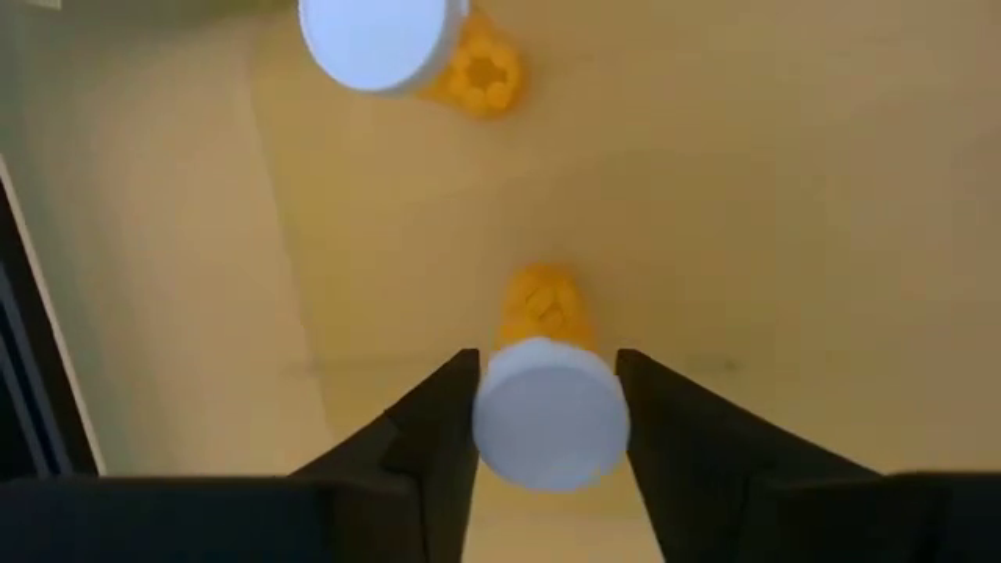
<question>I'm wondering whether the round white cap at (551,412) is less wide than 1 centimeter.</question>
<answer>No.</answer>
<question>Estimate the camera's range to the round white cap at (551,412).</question>
<answer>8.2 centimeters.</answer>
